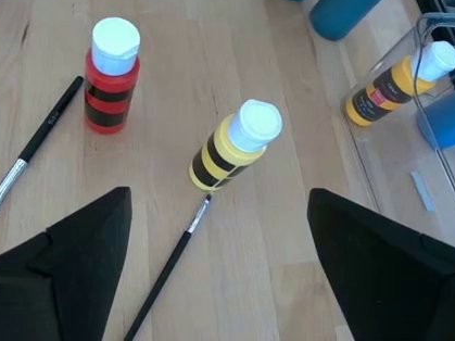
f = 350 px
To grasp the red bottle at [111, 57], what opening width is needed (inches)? 1.2 inches
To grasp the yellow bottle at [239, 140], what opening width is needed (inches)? 1.2 inches
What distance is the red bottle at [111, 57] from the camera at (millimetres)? 198 millimetres
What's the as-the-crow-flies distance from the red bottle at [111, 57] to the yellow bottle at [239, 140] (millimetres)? 88 millimetres
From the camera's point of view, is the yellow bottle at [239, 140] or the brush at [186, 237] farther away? the brush
